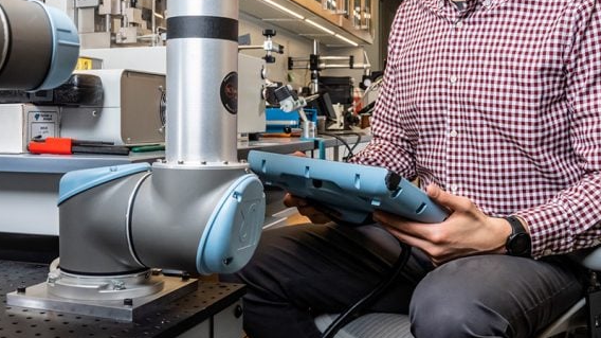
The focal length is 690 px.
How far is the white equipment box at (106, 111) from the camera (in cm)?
124.3
